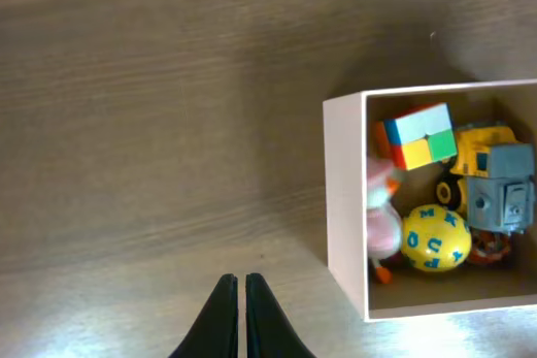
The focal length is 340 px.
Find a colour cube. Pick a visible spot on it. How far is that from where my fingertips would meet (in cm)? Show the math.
Where the fingertips would meet: pixel (242, 291), depth ≈ 9.5 cm
Colour cube: pixel (414, 135), depth ≈ 30.1 cm
Ahead = object depth - fingertip depth = 30.1 - 9.5 = 20.6 cm
Right of the fingertips ≈ 15.4 cm
Down from the fingertips ≈ -6.7 cm
Total distance = √(ahead² + right² + down²) = √(20.6² + 15.4² + (-6.7)²) = 26.6 cm
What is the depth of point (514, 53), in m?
0.346
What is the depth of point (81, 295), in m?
0.366
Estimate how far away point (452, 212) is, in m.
0.322
